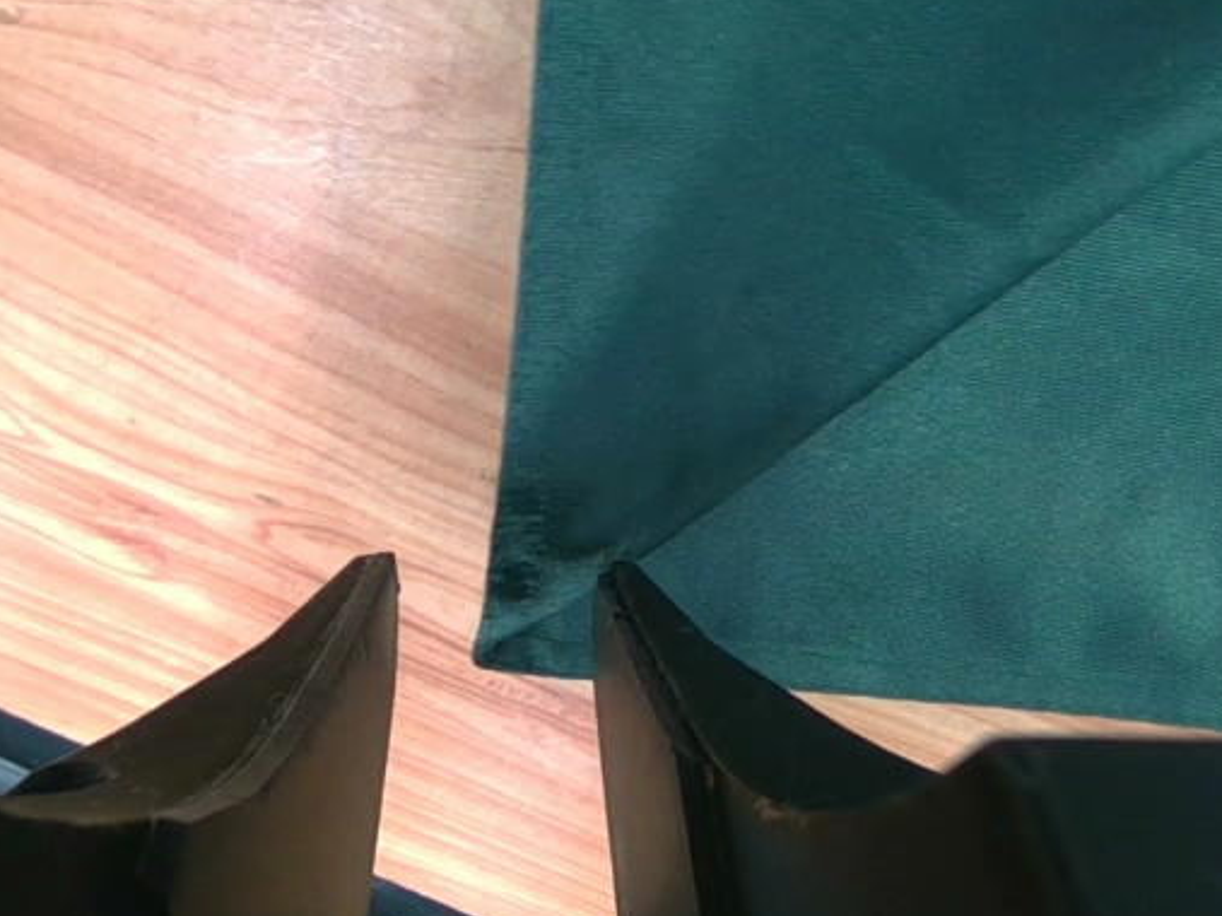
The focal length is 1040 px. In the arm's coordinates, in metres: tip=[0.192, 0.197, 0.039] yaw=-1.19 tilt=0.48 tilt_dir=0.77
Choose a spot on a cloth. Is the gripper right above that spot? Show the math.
Cloth: at (1023, 336)
Going straight down, the gripper lands at: (526, 488)
Gap right in the image ≈ 0.074 m
Gap up in the image ≈ 0.031 m
Image right, in the arm's axes = (cos(yaw), sin(yaw)) = (cos(-1.19), sin(-1.19)) = (0.372, -0.928)
Image up, in the arm's axes = (-sin(yaw), cos(yaw)) = (0.928, 0.372)
Move = gap right · image right + gap up · image up = 0.074 · (0.372, -0.928) + 0.031 · (0.928, 0.372) = (0.056, -0.057) m
New position = tip + move = (0.192, 0.197) + (0.056, -0.057) = (0.248, 0.140) m
Length of the move = √(0.056² + (-0.057)²) = 0.080 m
Lined up (within 0.02 m)? 0.080 ≥ 0.02, so no
